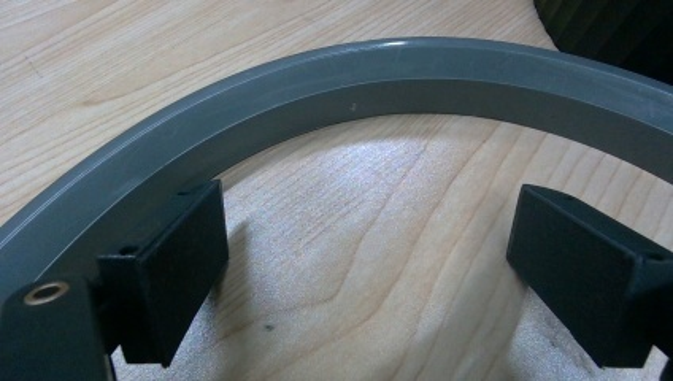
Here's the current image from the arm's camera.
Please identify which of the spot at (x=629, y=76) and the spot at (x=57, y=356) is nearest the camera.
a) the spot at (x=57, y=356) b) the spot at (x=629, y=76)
a)
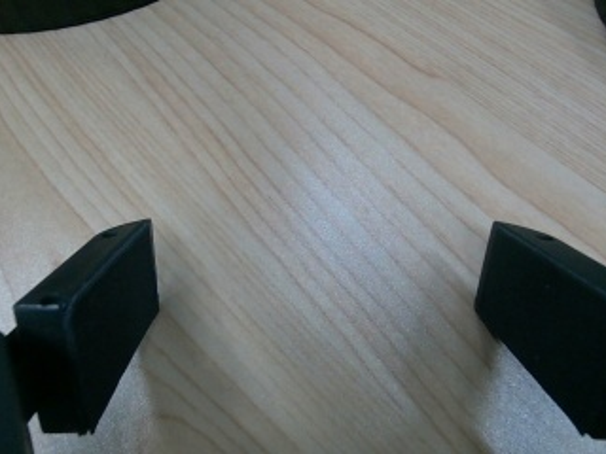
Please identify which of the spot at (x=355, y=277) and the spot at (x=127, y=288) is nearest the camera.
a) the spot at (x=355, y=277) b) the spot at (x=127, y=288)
b)
